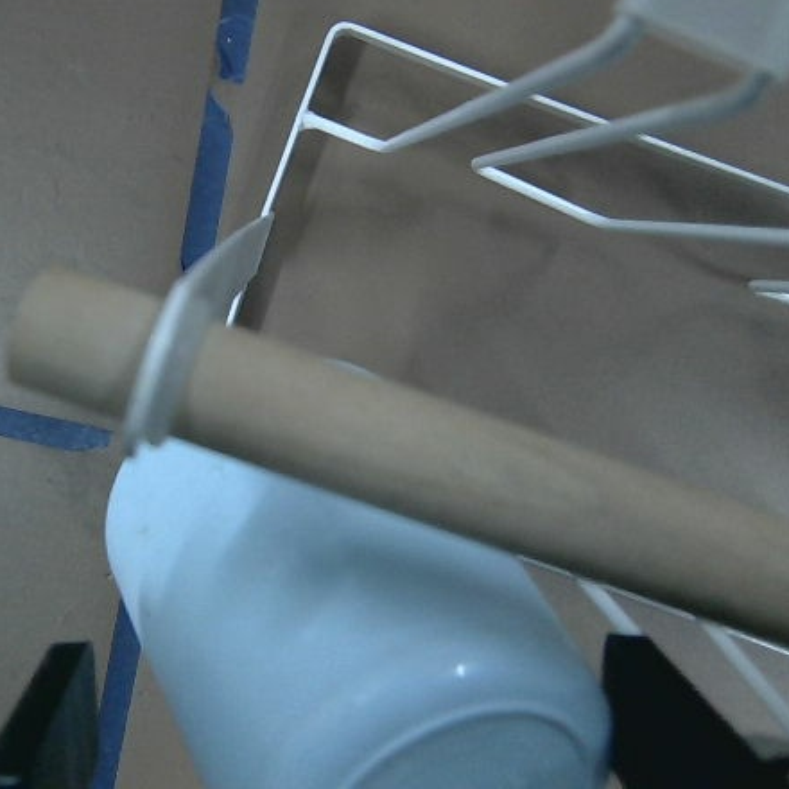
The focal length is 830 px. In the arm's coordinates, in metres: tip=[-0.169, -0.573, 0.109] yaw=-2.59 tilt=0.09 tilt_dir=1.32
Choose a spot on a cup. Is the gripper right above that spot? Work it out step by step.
Cup: pixel (334, 644)
Spot straight below the gripper: (342, 488)
Error right in the image ≈ -0.002 m
Error up in the image ≈ 0.025 m, after correcting for the viewing angle (in raw pixels, the point is below the landing spot)
Image right, in the arm's axes = (cos(yaw), sin(yaw)) = (cos(-2.59), sin(-2.59)) = (-0.852, -0.524)
Image up, in the arm's axes = (-sin(yaw), cos(yaw)) = (0.524, -0.852)
Move = error right × image right + error up × image up = -0.002 × (-0.852, -0.524) + 0.025 × (0.524, -0.852) = (0.015, -0.020) m
New position = tip + move = (-0.169, -0.573) + (0.015, -0.020) = (-0.154, -0.593) m
Distance to move = √(0.015² + (-0.020)²) = 0.025 m
Lined up (within 0.02 m)? 0.025 ≥ 0.02, so no
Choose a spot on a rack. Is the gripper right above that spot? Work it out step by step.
Rack: pixel (497, 92)
Spot straight below the gripper: (342, 488)
Error right in the image ≈ 0.045 m
Error up in the image ≈ 0.121 m
Image right, in the arm's axes = (cos(yaw), sin(yaw)) = (cos(-2.59), sin(-2.59)) = (-0.852, -0.524)
Image up, in the arm's axes = (-sin(yaw), cos(yaw)) = (0.524, -0.852)
Move = error right × image right + error up × image up = 0.045 × (-0.852, -0.524) + 0.121 × (0.524, -0.852) = (0.025, -0.127) m
New position = tip + move = (-0.169, -0.573) + (0.025, -0.127) = (-0.144, -0.700) m
Distance to move = √(0.025² + (-0.127)²) = 0.129 m
Lined up (within 0.02 m)? 0.129 ≥ 0.02, so no
